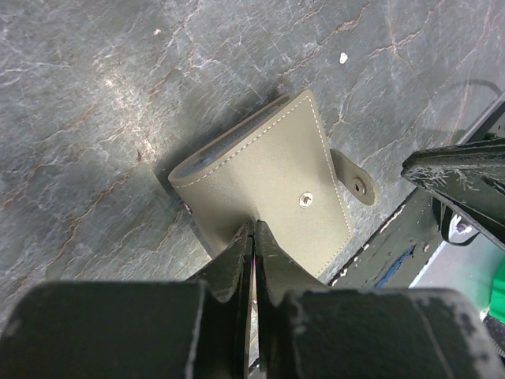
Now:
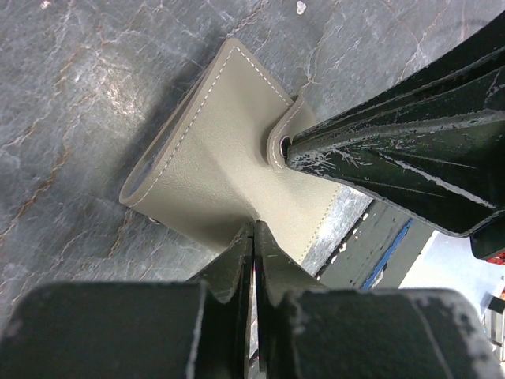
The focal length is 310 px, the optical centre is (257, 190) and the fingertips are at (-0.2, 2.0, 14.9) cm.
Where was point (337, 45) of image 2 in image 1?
[366, 93]
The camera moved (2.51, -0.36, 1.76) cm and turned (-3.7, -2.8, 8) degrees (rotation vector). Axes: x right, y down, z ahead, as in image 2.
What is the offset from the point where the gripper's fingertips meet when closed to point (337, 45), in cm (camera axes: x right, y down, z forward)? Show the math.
Same point in image 1: (366, 93)
Lens distortion: small
With the camera's turn undone = (366, 93) rotated by (3.7, 2.8, -8) degrees = (369, 53)
Parallax in x = 369 − 337 = 32 px
Pixels from centre = 369 − 257 = 112 px
Depth = (focal length × move right − pixels from centre × move ahead) ÷ parallax = (310 × 2.51 − 112 × 1.76) ÷ 32 = (778.1 − 197.12) ÷ 32 = 580.98 ÷ 32 = 18.2 cm
Right of the camera = (x − centre x) × depth ÷ focal length = (337 − 257) × 18.2 ÷ 310 = 4.7 cm
Down from the camera = (y − centre y) × depth ÷ focal length = (45 − 190) × 18.2 ÷ 310 = -8.5 cm
From the fingertips = (right, down, depth) − fingertips = (4.7, -8.5, 18.2) − (-0.2, 2.0, 14.9) = (4.9, -10.5, 3.3) cm
Is that point where the fingertips would close? no
